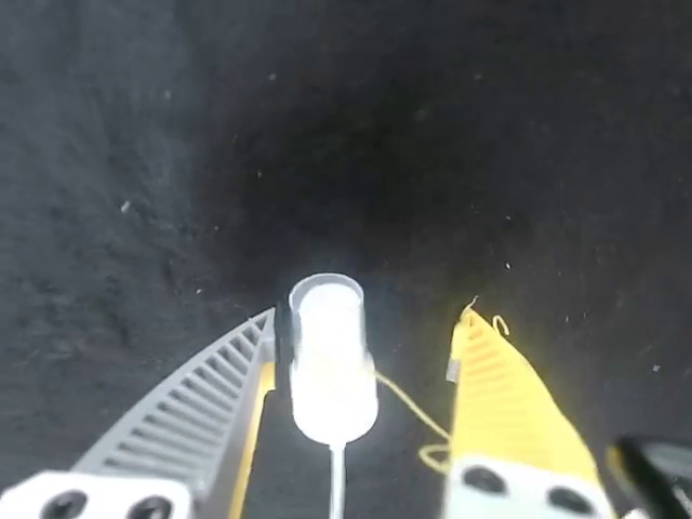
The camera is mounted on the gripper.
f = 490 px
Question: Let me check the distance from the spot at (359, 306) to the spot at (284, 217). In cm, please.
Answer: It comes to 2.9 centimetres.

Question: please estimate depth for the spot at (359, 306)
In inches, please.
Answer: That's 4.7 inches.

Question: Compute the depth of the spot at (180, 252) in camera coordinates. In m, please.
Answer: I'd estimate 0.108 metres.

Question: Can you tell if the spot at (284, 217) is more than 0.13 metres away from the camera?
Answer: No

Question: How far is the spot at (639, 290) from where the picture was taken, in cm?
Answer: About 13.9 centimetres from the camera.

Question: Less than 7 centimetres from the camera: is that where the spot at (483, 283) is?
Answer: No

